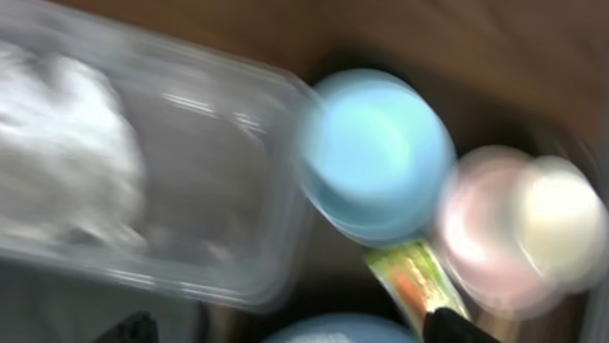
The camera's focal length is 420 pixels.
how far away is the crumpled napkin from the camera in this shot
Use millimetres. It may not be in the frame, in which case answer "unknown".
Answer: 278mm
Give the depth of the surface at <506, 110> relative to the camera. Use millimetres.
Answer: 405mm
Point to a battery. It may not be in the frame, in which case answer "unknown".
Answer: unknown
